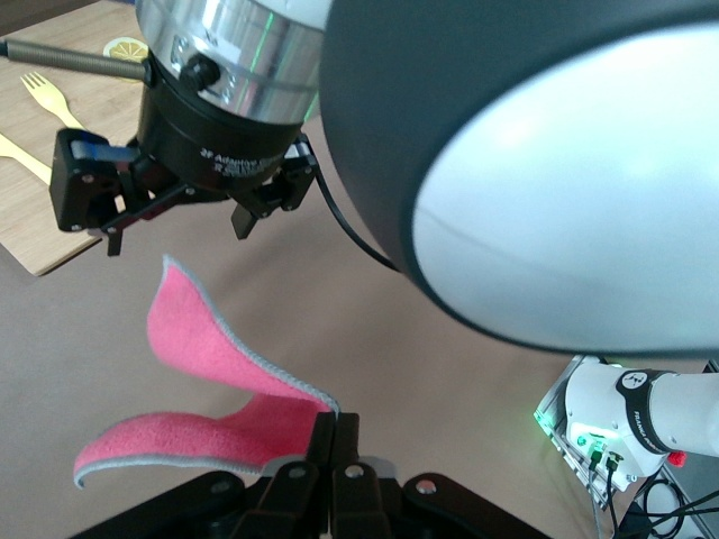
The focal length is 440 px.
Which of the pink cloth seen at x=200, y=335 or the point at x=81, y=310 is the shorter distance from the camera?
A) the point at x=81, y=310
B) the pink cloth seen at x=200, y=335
B)
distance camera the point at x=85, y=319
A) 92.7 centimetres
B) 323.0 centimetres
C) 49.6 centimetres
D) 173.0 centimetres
C)
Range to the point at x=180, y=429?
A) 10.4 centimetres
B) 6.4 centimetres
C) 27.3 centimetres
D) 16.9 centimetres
D)
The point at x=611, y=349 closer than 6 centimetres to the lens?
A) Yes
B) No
B)
